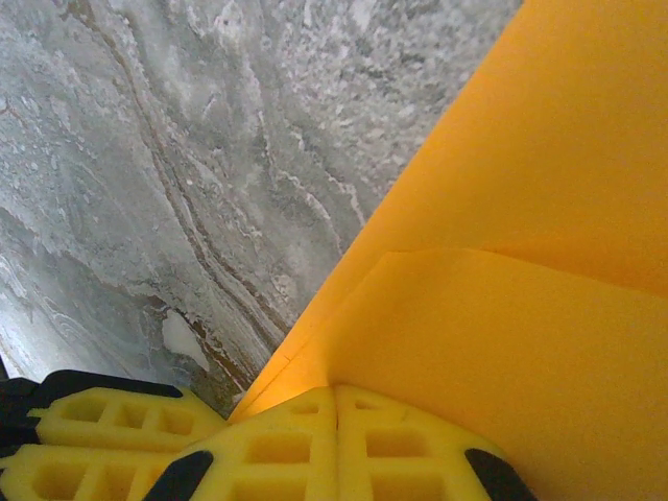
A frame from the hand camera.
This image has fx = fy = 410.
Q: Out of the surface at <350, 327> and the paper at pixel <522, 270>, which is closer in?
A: The paper at pixel <522, 270>.
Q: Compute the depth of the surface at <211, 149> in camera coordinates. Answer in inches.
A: 3.5 in.
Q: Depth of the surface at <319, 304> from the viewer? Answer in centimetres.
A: 8.4 cm.
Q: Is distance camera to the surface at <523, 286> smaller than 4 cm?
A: No.
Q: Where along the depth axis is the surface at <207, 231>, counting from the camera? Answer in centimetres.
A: 10.0 cm.
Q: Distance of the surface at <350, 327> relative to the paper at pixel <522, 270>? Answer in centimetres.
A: 3.5 cm.
